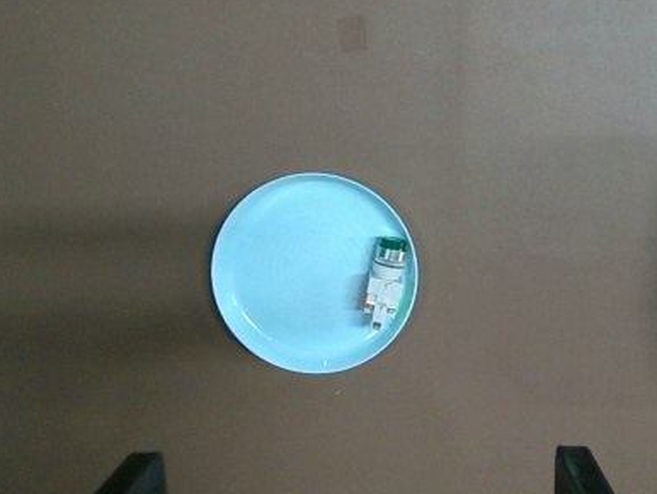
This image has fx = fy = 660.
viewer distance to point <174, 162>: 0.606 m
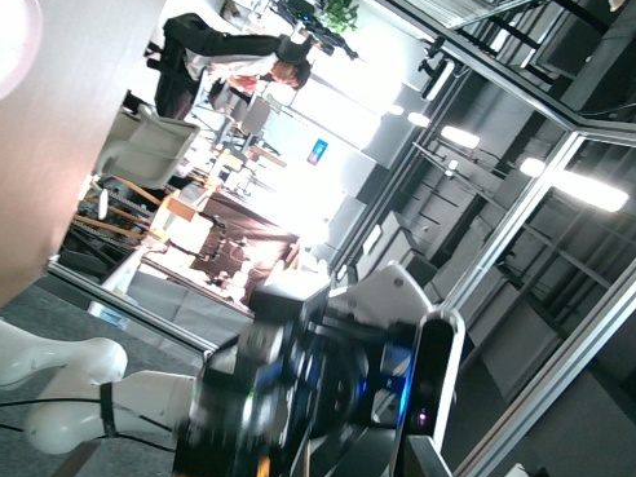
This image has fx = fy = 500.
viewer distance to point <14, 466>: 0.985 m
